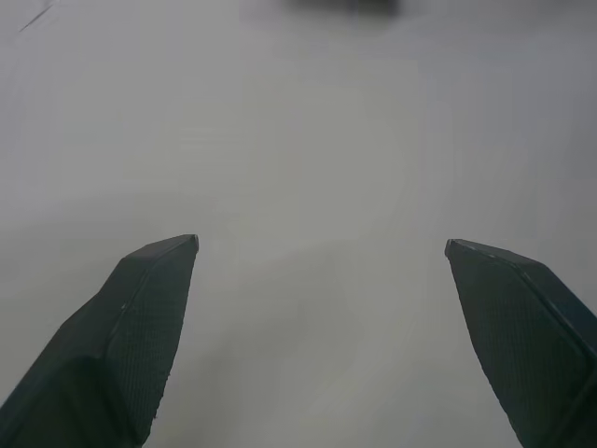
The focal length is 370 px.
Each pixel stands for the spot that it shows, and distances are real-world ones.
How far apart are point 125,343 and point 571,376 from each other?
7.3 centimetres

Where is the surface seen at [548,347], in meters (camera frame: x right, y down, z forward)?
(0.043, 0.021, 0.062)

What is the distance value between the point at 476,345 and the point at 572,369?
0.03m

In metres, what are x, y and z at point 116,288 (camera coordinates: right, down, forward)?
(-0.032, 0.011, 0.065)

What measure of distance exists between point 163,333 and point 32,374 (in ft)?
0.08

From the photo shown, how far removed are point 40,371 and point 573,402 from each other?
3.26 inches

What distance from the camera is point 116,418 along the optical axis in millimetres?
60

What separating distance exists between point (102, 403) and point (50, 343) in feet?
0.04

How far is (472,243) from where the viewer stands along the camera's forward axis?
9.4cm

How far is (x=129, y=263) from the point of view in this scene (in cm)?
7.2

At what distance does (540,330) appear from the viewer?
64mm

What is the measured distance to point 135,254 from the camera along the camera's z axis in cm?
7.6

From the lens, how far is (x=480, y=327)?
8.4 cm

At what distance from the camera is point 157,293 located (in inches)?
2.83

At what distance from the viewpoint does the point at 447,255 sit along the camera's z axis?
0.336 feet

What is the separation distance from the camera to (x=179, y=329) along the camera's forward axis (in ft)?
0.29

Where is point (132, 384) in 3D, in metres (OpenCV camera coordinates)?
(-0.029, 0.027, 0.063)

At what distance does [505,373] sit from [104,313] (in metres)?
0.08
